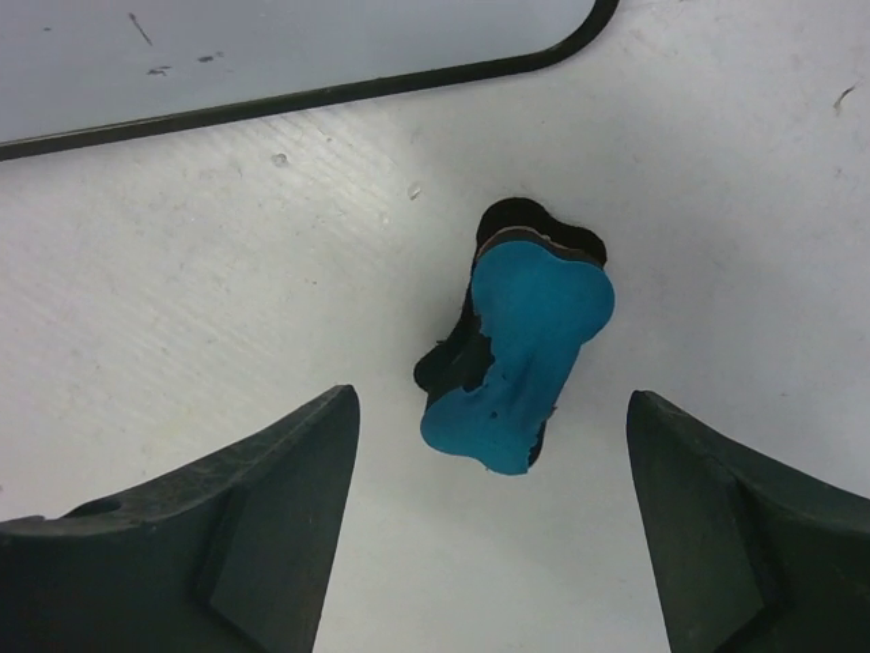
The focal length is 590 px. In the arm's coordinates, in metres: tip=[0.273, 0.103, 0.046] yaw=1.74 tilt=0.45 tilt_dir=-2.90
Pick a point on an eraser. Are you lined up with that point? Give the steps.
Eraser: pixel (522, 347)
Going straight down, the gripper lands at: (493, 367)
Offset right in the image ≈ 0.008 m
Offset up in the image ≈ 0.007 m
Image right, in the arm's axes = (cos(yaw), sin(yaw)) = (cos(1.74), sin(1.74)) = (-0.168, 0.986)
Image up, in the arm's axes = (-sin(yaw), cos(yaw)) = (-0.986, -0.168)
Move = offset right * image right + offset up * image up = 0.008 * (-0.168, 0.986) + 0.007 * (-0.986, -0.168) = (-0.008, 0.007) m
New position = tip + move = (0.273, 0.103) + (-0.008, 0.007) = (0.265, 0.110) m
Length of the move = sqrt((-0.008)^2 + 0.007^2) = 0.011 m
Lined up (within 0.02 m)? 0.011 < 0.02, so yes
